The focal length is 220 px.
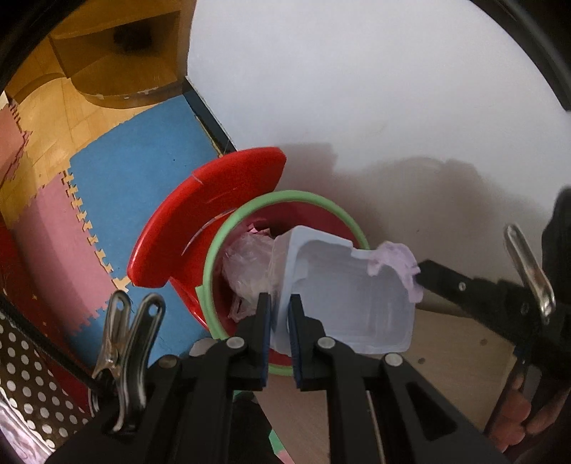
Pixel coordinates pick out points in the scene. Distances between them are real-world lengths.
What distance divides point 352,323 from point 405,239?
23.4 centimetres

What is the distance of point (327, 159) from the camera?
0.36 m

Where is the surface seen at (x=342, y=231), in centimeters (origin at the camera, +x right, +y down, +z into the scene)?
(9.9, -1.7, 32.0)

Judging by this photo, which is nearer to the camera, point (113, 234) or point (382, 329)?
point (382, 329)

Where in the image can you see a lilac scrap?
(400,264)

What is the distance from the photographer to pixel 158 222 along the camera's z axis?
230 millimetres

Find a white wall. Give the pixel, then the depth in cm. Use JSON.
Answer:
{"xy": [357, 89], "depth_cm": 22.4}

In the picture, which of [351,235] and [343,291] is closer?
[343,291]

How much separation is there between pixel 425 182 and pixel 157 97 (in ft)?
2.79

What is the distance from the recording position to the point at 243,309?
33.3cm

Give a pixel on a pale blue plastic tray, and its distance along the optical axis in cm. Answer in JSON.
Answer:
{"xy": [343, 296], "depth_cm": 16.4}

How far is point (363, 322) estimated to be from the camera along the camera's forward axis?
0.16m

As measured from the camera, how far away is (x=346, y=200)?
391 mm

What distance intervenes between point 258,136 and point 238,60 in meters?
0.20

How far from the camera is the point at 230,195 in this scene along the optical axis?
1.059ft

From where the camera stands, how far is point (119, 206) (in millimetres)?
585

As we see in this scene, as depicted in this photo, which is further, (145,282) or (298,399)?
(298,399)

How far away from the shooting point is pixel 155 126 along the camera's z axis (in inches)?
24.42

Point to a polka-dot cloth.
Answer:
(32, 375)

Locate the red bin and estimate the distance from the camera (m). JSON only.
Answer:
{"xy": [214, 286], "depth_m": 0.279}

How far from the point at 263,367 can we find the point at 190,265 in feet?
1.26

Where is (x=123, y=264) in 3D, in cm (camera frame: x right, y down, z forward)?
(-50.5, 7.0, 59.0)
